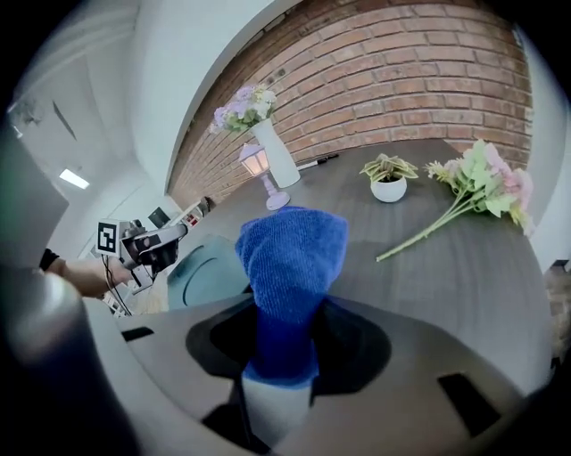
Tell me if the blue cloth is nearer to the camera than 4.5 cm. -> No.
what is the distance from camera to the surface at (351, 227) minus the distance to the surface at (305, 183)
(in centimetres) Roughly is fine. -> -22 cm.
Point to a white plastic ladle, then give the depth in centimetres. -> Not in the image.
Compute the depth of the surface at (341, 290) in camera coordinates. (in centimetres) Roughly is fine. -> 14 cm.
